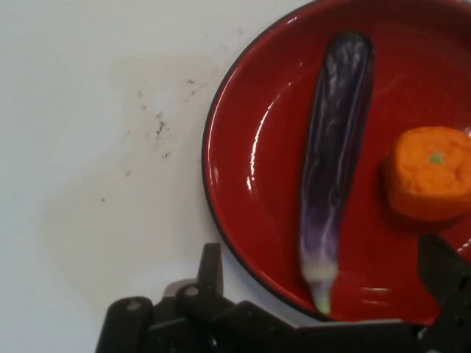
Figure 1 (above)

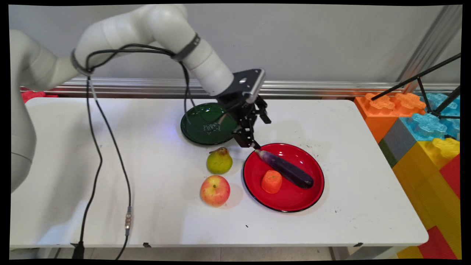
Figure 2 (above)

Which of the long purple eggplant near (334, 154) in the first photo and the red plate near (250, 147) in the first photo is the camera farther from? The red plate.
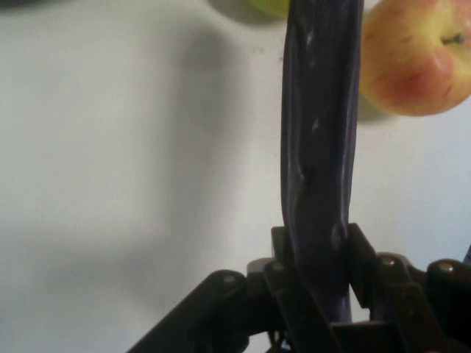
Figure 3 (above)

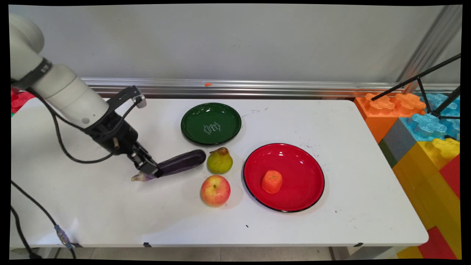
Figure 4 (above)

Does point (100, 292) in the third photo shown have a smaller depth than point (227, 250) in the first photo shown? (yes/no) Yes.
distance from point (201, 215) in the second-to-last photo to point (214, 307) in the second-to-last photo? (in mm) Approximately 175 millimeters.
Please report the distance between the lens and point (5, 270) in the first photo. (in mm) Approximately 378 millimeters.
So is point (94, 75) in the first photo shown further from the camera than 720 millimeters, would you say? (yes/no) No.
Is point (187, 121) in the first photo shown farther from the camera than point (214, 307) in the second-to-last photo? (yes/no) Yes.
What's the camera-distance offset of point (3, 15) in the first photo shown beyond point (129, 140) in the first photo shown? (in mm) Approximately 75 millimeters.
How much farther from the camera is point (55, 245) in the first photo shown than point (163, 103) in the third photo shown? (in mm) 84 millimeters.
